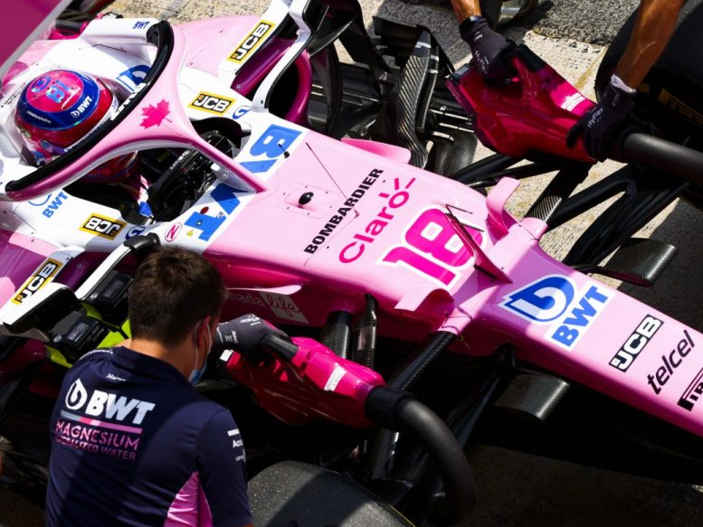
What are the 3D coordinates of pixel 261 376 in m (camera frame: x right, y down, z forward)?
(-0.24, 0.31, 4.32)

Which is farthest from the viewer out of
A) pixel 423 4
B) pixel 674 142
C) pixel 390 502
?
pixel 423 4

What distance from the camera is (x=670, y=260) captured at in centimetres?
473

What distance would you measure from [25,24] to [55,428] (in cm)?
96

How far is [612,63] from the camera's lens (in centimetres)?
487

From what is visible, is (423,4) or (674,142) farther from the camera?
(423,4)

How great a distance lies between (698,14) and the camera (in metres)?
4.77

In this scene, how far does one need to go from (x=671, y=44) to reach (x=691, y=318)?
3.08 feet

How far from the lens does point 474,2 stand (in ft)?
16.6

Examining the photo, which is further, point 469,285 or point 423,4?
point 423,4

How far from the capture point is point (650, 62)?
4616mm

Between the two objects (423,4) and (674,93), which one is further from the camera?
(423,4)

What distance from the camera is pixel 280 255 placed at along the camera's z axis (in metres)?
4.58

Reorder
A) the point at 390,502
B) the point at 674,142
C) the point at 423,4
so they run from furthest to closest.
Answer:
1. the point at 423,4
2. the point at 674,142
3. the point at 390,502

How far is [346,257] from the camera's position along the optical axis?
451 cm

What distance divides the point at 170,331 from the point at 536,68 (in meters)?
1.82

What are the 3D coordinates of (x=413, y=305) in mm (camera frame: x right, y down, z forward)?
(171, 115, 4324)

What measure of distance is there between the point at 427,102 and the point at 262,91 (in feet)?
1.83

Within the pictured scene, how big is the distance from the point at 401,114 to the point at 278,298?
95 cm

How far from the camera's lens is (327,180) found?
187 inches

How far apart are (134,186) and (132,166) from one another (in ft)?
0.21

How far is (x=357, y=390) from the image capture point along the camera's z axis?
160 inches

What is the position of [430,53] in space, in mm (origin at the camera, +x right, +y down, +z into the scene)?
(275, -733, 5436)
